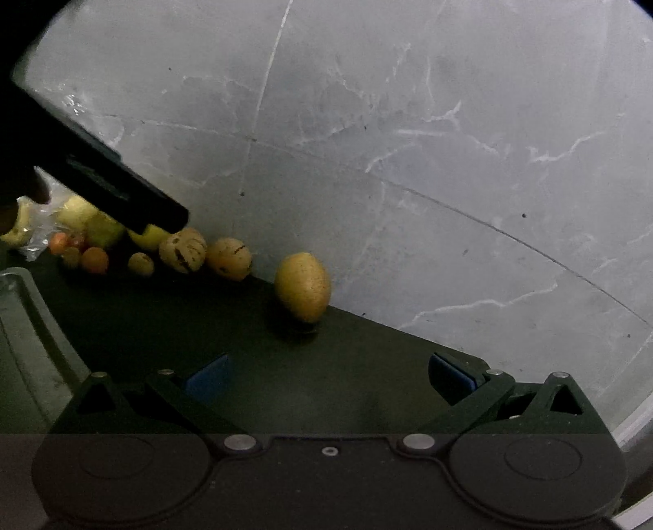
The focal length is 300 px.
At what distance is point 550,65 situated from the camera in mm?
156

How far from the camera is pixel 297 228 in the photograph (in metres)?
0.283

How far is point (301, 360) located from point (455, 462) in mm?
213

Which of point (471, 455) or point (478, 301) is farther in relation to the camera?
point (478, 301)

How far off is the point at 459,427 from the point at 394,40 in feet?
0.838

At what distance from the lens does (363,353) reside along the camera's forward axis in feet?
0.910

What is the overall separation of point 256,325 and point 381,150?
18.6cm

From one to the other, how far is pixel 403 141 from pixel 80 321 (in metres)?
0.319

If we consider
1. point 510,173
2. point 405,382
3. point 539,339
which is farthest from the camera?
point 539,339

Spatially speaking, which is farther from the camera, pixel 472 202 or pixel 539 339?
pixel 539 339

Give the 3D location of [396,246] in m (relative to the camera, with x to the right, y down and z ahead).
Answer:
(0.060, -0.032, 0.273)

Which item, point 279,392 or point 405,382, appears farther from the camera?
point 405,382

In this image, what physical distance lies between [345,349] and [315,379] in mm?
47

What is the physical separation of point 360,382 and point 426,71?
26.1 centimetres

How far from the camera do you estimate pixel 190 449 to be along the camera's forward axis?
0.050 meters

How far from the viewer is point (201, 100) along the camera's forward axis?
0.233 metres

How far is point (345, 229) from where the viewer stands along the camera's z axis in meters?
0.275

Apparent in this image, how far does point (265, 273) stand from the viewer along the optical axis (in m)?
0.318

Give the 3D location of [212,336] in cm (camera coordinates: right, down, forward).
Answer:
(-10.1, 4.6, 24.4)

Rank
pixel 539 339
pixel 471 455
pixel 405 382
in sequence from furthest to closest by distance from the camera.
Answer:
pixel 539 339
pixel 405 382
pixel 471 455

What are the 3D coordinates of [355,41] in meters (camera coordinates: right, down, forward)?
(0.019, -0.191, 0.189)

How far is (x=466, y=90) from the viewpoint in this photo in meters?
0.191

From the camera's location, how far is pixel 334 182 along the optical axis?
0.254 meters
